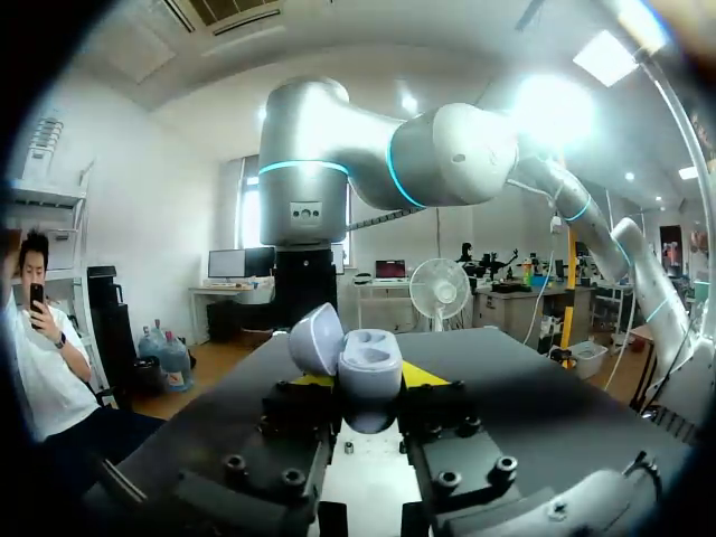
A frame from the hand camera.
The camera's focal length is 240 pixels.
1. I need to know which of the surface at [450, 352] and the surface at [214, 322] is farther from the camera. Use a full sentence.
Depth comparison of the surface at [450, 352] and the surface at [214, 322]: the farther is the surface at [214, 322].
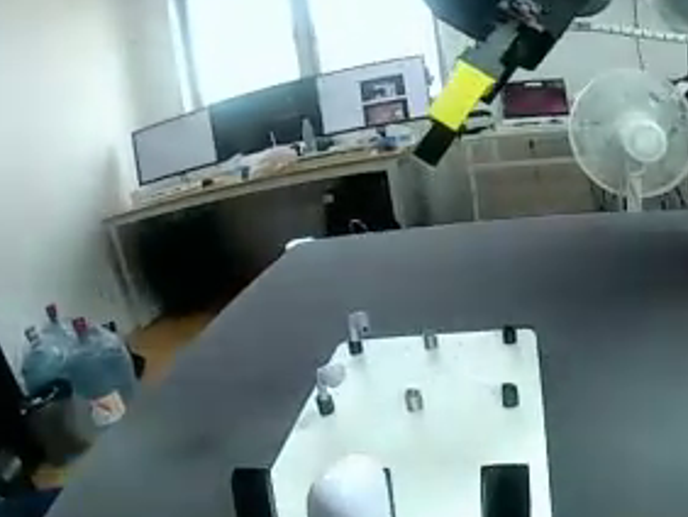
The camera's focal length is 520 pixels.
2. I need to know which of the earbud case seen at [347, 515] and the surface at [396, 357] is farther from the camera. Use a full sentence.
Depth comparison of the earbud case seen at [347, 515] and the surface at [396, 357]: the farther is the surface at [396, 357].
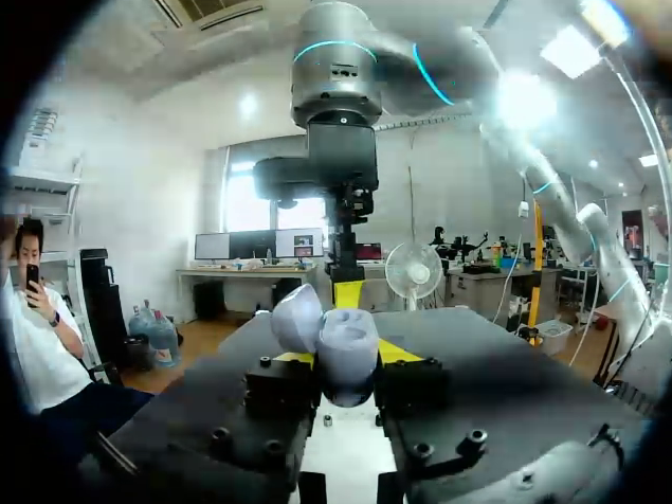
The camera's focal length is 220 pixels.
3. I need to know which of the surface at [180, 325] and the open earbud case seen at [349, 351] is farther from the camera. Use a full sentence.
Depth comparison of the surface at [180, 325] and the open earbud case seen at [349, 351]: the farther is the surface at [180, 325].
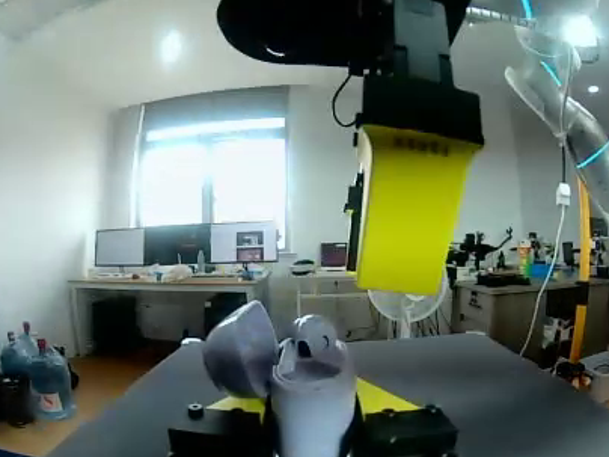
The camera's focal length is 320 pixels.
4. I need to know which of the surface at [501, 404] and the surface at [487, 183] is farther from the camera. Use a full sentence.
Depth comparison of the surface at [501, 404] and the surface at [487, 183]: the farther is the surface at [487, 183].
